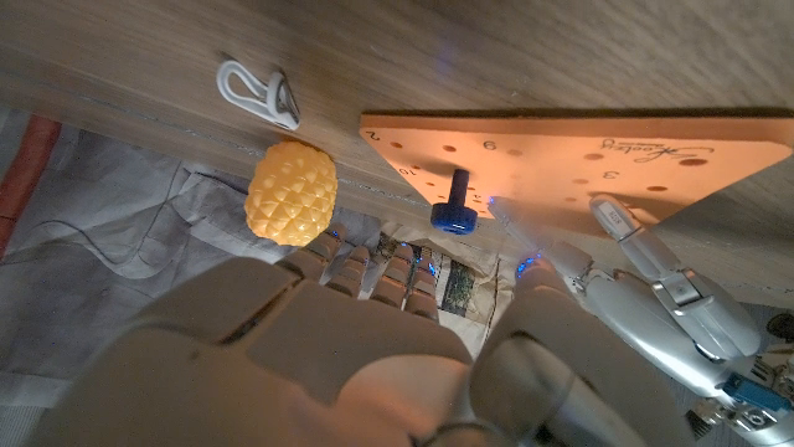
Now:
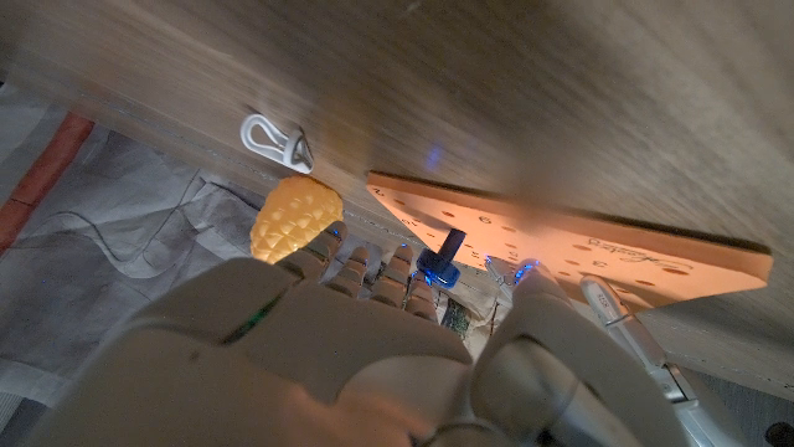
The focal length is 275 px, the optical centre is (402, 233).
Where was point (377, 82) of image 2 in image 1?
out of view
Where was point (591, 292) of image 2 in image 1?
[601, 212]
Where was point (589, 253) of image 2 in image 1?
[601, 163]
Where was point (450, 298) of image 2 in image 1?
[453, 260]
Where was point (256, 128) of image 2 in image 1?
[232, 77]
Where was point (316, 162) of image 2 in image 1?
[303, 115]
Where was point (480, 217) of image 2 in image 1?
[485, 143]
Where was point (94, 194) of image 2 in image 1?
[76, 199]
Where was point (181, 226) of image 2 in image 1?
[173, 221]
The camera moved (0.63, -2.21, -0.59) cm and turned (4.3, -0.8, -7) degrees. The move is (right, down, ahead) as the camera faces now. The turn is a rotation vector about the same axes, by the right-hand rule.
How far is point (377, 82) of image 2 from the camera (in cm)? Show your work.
Same point in image 1: out of view, so can't triangulate
Depth ≈ 10.5 cm
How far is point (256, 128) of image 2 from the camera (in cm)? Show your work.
Same point in image 1: (232, 77)
Lens distortion: small, but non-square pixels can throw off triangulation
Depth ≈ 18.9 cm
